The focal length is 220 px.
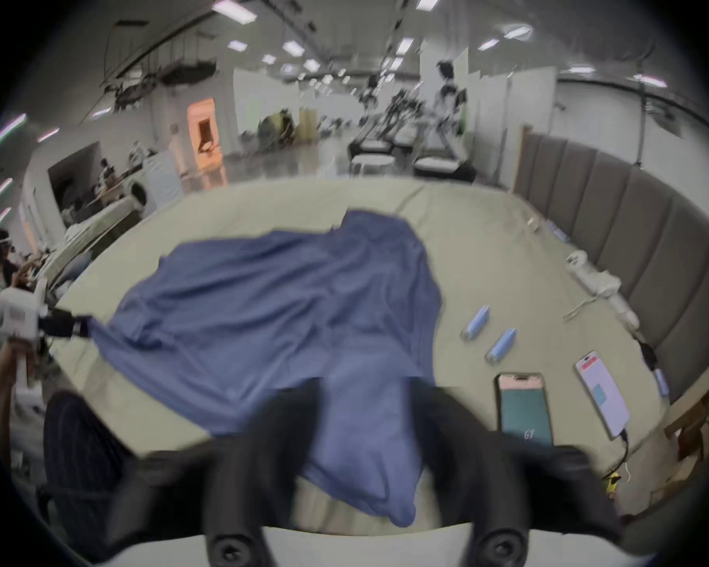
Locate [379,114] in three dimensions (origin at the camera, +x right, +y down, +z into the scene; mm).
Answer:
(385, -2814, 3015)

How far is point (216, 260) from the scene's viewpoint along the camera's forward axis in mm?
429

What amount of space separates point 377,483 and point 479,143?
13.985ft

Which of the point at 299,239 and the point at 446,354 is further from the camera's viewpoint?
the point at 299,239

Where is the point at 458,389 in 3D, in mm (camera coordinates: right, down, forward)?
(125, 128, 230)

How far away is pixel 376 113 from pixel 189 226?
364.8cm

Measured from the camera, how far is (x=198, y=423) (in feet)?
0.620

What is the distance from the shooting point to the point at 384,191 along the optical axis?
0.781 meters

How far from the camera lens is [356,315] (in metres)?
0.321

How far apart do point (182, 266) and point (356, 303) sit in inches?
16.35

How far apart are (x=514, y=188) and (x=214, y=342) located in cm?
123.8

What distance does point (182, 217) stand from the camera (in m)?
0.689

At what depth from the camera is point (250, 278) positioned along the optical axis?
38.9 centimetres

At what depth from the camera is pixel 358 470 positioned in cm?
16.5

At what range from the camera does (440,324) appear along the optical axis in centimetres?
31.0

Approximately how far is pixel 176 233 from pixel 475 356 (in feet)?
2.789

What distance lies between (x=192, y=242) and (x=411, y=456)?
66.1 centimetres

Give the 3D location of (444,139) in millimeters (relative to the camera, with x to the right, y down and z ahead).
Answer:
(989, -1617, 2038)

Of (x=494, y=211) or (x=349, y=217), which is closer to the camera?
(x=349, y=217)

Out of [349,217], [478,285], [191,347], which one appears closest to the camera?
[191,347]

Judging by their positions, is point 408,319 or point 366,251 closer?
point 408,319

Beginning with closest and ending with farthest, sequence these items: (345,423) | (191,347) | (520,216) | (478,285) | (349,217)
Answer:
(345,423)
(191,347)
(478,285)
(349,217)
(520,216)

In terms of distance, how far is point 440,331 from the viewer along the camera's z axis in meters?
0.300
